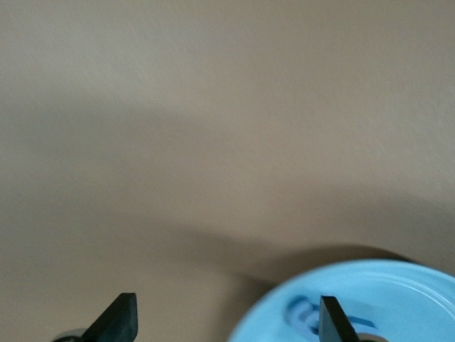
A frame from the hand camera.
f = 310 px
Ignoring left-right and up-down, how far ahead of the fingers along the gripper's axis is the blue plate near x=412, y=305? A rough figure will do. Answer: The blue plate near x=412, y=305: 4 cm.
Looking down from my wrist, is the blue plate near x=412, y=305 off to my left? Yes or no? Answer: No
